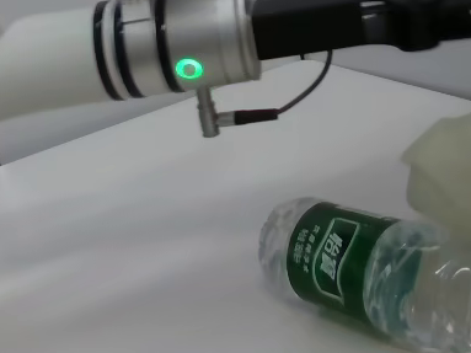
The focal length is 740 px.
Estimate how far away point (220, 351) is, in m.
0.432
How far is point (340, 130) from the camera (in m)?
0.709
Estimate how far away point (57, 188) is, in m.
0.750
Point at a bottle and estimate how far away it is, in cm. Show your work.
Position in the image: (435, 292)
Endpoints: (395, 343), (442, 229)
Span in pixels = √((442 - 395)² + (343 - 229)²) = 123 px
Real span ≈ 6.3 cm
Depth = focal length × real span / span in pixels = 740 × 6.3 / 123 = 37.9 cm
